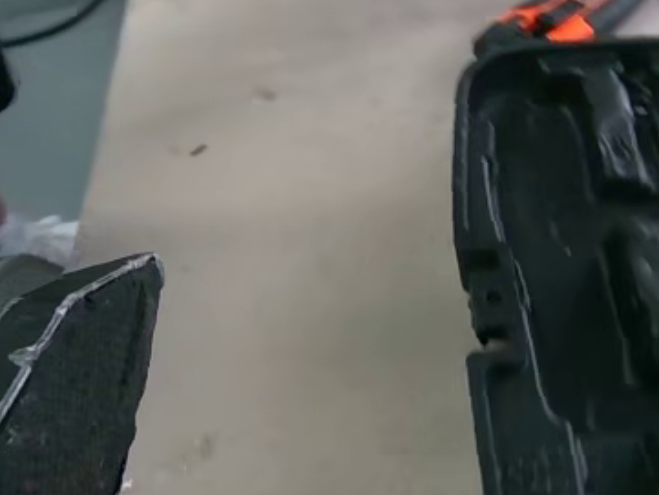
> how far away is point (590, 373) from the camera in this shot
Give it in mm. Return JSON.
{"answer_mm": 204}
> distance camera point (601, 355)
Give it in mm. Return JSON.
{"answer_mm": 207}
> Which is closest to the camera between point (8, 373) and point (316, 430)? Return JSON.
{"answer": "point (8, 373)"}
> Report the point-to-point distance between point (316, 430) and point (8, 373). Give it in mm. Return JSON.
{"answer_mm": 155}
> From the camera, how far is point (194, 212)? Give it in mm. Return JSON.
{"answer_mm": 272}
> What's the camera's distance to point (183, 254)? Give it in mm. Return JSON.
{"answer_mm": 260}
